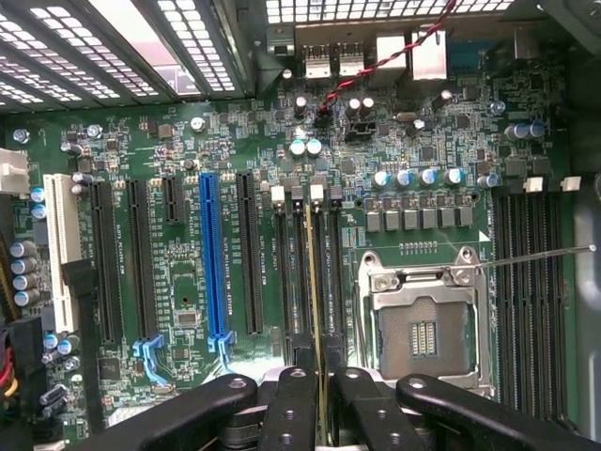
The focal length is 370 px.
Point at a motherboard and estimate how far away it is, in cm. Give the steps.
Pixel: (242, 227)
Edge pixels: (36, 265), (571, 238)
Size in pixels = sqrt((571 - 36)^2 + (265 - 238)^2) = 536 px
Physical size: about 31.1 cm
Depth = focal length * physical size / size in pixels = 370 * 31.1 / 536 = 21.5 cm
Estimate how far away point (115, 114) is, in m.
0.210
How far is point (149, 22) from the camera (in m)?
0.125
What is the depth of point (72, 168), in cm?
21.0
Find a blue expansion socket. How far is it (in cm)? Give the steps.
Pixel: (220, 335)
Edge pixels: (209, 173), (221, 353)
Size in pixels = sqrt((221 - 209)^2 + (353 - 173)^2) = 180 px
Physical size: about 9.8 cm
Depth = focal length * physical size / size in pixels = 370 * 9.8 / 180 = 20.1 cm
